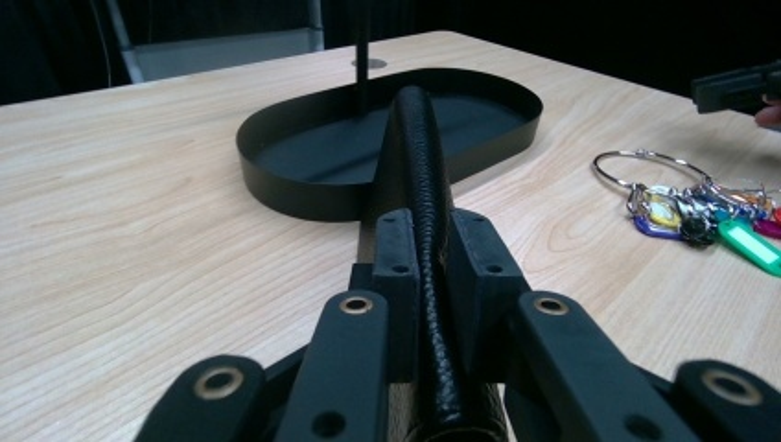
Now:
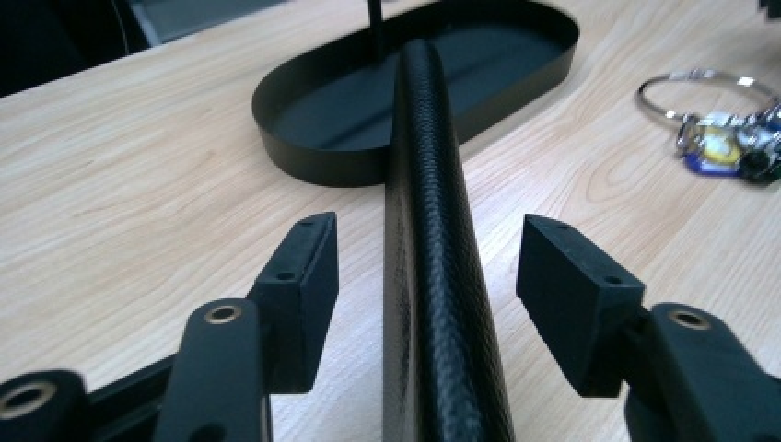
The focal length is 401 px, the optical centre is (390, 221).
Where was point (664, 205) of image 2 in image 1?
[617, 259]
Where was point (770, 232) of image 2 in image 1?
[710, 289]
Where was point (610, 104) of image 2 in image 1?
[569, 170]
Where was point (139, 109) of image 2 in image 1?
[119, 134]
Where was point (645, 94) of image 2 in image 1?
[599, 165]
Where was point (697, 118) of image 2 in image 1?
[643, 188]
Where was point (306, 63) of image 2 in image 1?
[293, 108]
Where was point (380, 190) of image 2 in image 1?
[354, 226]
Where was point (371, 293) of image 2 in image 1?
hidden
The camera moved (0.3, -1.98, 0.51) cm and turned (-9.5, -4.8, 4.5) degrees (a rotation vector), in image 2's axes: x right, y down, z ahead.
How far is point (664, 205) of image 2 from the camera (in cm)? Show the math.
Same point in image 1: (617, 259)
Lens distortion: small
Without the rotation = (617, 259) rotated by (9.5, 4.8, -4.5) degrees = (664, 172)
Shift in y = 172 - 205 = -33 px
Pixels from centre = 172 - 221 = -49 px
Depth = (focal length * move down - pixels from centre * move ahead) / shift = (401 * (-1.98) - (-49) * 0.51) / (-33) = (-793.98 - (-24.99)) / (-33) = -768.99 / (-33) = 23.3 cm
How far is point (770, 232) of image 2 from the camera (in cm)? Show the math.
Same point in image 1: (710, 289)
Lens distortion: small
Without the rotation = (710, 289) rotated by (9.5, 4.8, -4.5) degrees = (768, 196)
Shift in y = 196 - 232 = -36 px
Pixels from centre = 196 - 221 = -25 px
Depth = (focal length * move down - pixels from centre * move ahead) / shift = (401 * (-1.98) - (-25) * 0.51) / (-36) = (-793.98 - (-12.75)) / (-36) = -781.23 / (-36) = 21.7 cm
